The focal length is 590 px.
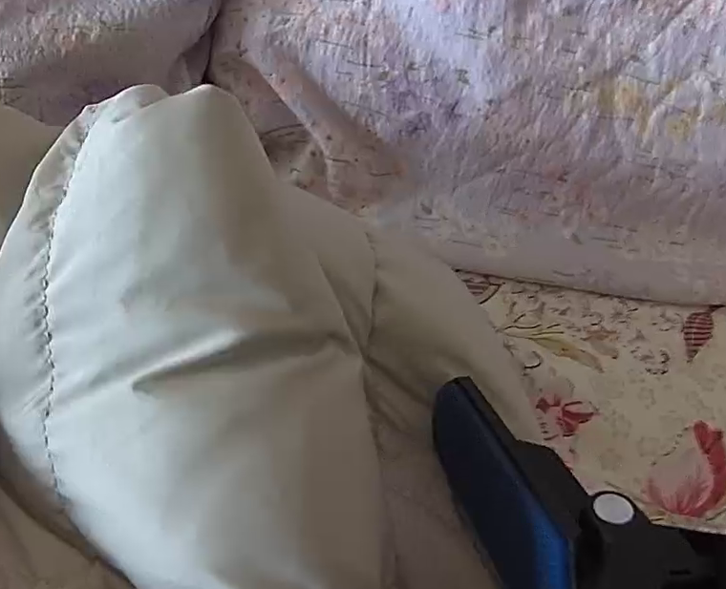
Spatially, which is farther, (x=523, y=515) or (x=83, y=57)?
(x=83, y=57)

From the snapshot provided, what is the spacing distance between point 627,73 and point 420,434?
0.16 metres

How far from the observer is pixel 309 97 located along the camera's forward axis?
0.21 meters

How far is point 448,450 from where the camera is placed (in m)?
0.11

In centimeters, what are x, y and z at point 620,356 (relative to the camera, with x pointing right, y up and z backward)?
(9.7, -2.4, -20.5)

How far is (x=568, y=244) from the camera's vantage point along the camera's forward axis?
22.2 cm

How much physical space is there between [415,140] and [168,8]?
10.4cm

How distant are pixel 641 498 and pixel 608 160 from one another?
12.0 cm

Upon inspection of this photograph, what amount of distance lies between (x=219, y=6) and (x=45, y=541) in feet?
0.65

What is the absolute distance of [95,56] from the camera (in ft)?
0.59

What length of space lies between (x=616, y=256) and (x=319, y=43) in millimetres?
142

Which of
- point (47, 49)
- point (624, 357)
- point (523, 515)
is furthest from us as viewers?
point (624, 357)

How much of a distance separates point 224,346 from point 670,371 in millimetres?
186

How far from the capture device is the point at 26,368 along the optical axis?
85 mm

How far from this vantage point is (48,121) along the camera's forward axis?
0.585ft

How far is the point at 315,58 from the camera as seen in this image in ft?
0.67

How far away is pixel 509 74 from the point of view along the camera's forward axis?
19.7 cm

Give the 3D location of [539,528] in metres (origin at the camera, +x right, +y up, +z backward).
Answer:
(0.028, -0.034, -0.080)

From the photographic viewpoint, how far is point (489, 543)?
92 mm

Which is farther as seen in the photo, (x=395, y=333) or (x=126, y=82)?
(x=126, y=82)

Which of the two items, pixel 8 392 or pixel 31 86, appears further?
pixel 31 86

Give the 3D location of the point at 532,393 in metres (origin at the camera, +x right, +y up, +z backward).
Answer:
(0.058, -0.033, -0.190)

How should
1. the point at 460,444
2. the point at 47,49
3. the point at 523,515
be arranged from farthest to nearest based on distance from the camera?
1. the point at 47,49
2. the point at 460,444
3. the point at 523,515
